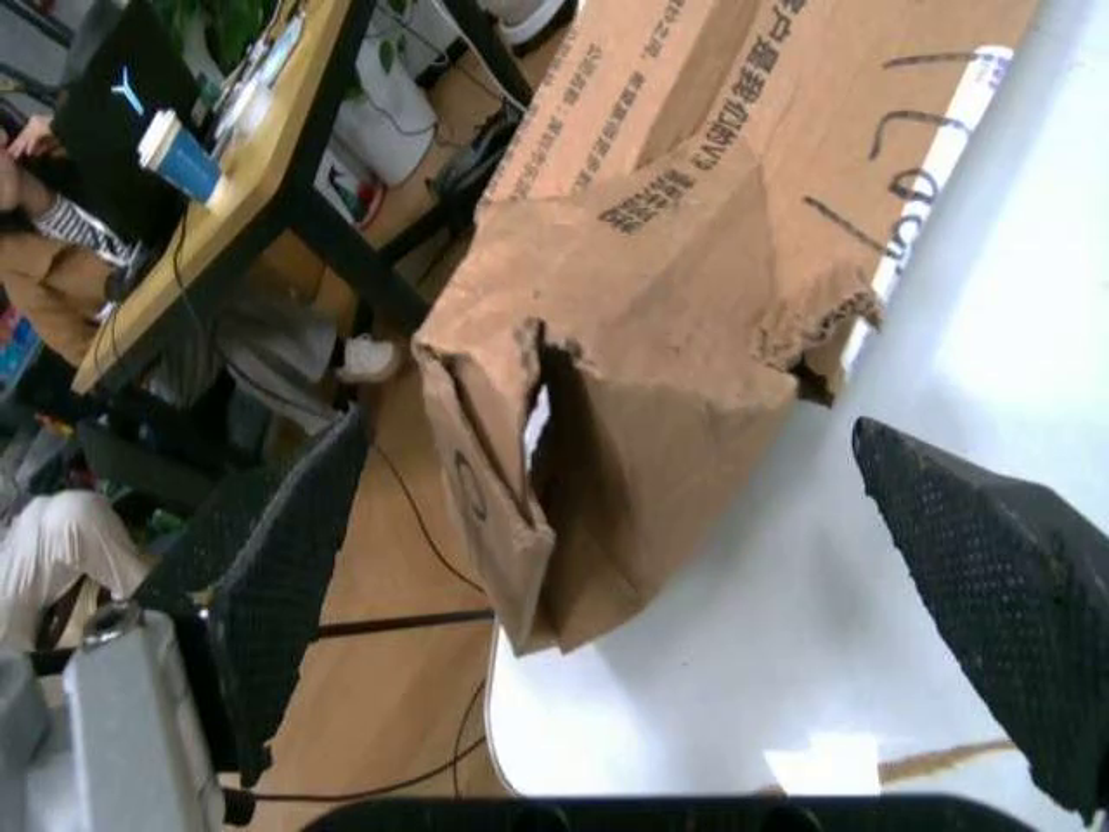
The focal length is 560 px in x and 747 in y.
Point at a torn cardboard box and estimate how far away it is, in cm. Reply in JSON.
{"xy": [693, 297], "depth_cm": 11.9}
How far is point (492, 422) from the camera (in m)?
0.100
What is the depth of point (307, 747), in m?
1.495
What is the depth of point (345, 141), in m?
2.513
